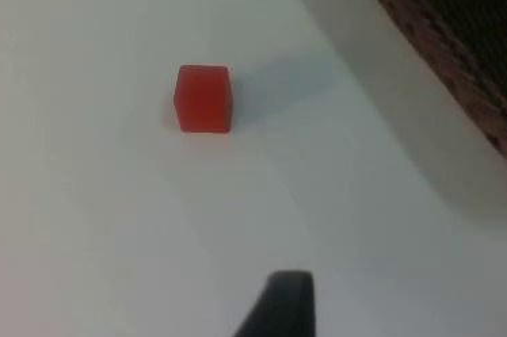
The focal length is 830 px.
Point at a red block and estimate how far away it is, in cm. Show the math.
Location: (204, 98)
Opposite edges: (202, 65), (202, 131)
Span in pixels = 131 - 65 = 66 px
Actual span ≈ 3.9 cm
Distance from the camera = focal length · actual span / span in pixels = 830 · 3.9 / 66 = 49.0 cm
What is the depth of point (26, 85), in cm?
51.7
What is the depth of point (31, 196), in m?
0.466
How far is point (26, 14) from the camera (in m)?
0.557
